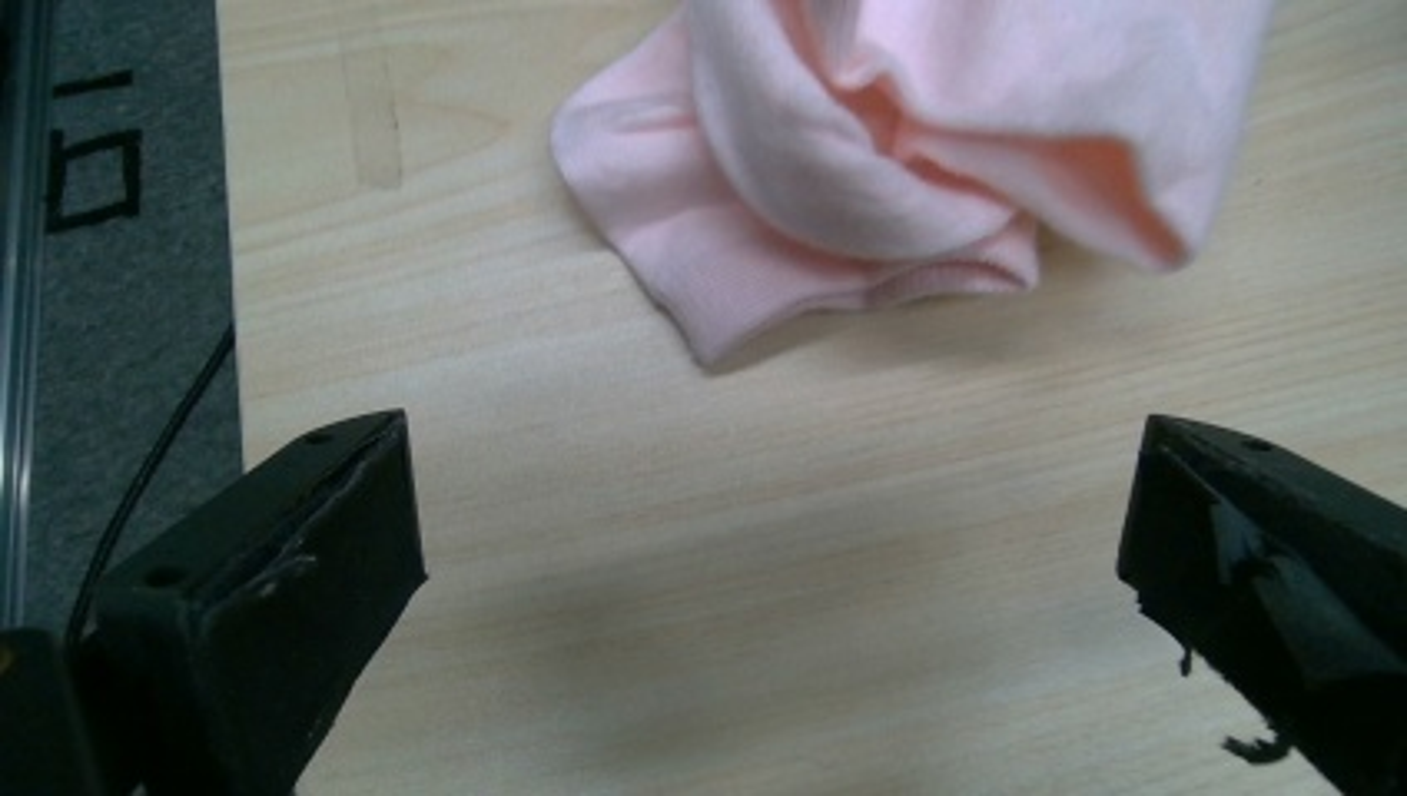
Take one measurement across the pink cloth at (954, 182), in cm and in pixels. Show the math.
Real size ~ 10.9 cm
Edge pixels: (565, 182), (1222, 182)
Apparent size = 1222 - 565 = 657 px
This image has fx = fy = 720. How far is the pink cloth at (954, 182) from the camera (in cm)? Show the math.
Depth = focal length * real size / apparent size = 720 * 10.9 / 657 = 11.9 cm
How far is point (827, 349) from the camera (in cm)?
13.9
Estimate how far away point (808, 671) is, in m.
0.126
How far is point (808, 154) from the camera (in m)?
0.111
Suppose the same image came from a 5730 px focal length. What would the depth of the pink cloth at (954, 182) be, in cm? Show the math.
Depth = focal length * real size / apparent size = 5730 * 10.9 / 657 = 95.1 cm
